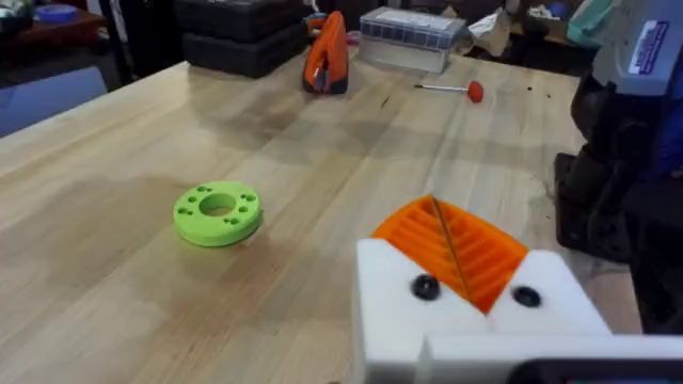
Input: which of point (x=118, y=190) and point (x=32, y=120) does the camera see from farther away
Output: point (x=32, y=120)
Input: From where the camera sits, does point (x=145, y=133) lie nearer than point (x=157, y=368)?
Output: no
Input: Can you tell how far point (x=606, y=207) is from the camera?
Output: 43.2 cm
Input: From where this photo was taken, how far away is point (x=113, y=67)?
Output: 265.8 cm
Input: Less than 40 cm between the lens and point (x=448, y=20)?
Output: no
